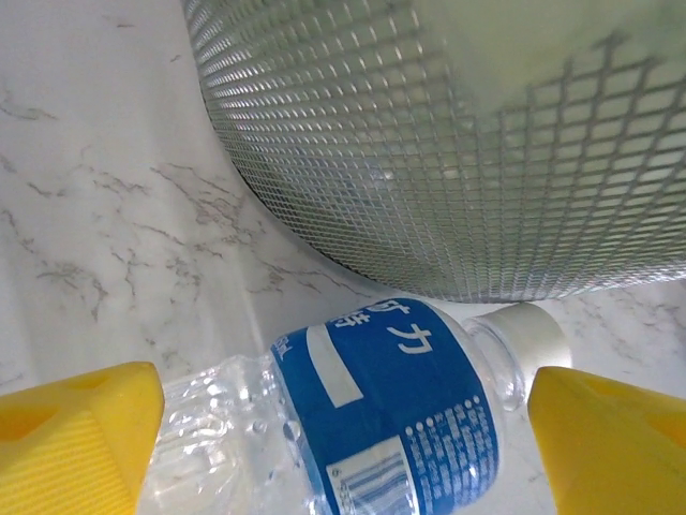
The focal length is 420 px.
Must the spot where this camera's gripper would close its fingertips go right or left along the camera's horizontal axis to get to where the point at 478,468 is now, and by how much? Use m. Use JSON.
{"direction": "right", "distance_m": 0.033}

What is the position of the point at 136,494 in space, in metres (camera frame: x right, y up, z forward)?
(-0.043, -0.050, 0.087)

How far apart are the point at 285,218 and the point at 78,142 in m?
0.087

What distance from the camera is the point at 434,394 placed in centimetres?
10.3

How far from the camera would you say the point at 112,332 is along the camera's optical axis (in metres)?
0.147

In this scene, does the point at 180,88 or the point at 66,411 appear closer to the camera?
the point at 66,411

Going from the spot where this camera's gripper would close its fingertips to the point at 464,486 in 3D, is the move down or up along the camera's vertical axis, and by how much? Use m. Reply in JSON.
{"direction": "down", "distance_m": 0.028}

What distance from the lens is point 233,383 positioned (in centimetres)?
15.1

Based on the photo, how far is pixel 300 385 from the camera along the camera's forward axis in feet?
0.343

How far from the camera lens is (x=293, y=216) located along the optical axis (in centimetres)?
14.5

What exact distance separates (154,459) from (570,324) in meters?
0.177

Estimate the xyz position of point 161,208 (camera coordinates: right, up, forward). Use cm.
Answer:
(-6.9, 1.8, 16.0)

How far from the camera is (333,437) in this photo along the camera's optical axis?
96 mm

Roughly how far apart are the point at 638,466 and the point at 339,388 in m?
0.061

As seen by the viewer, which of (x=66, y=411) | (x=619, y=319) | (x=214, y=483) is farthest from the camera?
(x=619, y=319)

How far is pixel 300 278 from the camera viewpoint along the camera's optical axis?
166mm

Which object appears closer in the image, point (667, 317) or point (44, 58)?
point (44, 58)

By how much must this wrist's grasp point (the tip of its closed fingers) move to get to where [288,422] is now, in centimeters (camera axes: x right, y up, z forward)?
(-1.4, -1.2, 1.0)

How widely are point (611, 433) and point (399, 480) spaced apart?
48mm

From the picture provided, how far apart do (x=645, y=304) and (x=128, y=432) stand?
0.222m

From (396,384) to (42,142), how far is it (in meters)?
0.156

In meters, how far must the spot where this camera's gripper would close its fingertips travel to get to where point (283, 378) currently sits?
0.020

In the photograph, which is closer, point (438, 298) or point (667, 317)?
point (438, 298)

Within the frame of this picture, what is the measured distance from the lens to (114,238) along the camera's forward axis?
0.505ft

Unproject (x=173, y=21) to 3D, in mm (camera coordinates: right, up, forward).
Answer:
(-73, 101, 180)

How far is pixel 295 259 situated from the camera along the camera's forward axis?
16.7 cm

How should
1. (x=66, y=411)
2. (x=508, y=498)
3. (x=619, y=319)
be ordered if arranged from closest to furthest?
(x=66, y=411), (x=508, y=498), (x=619, y=319)
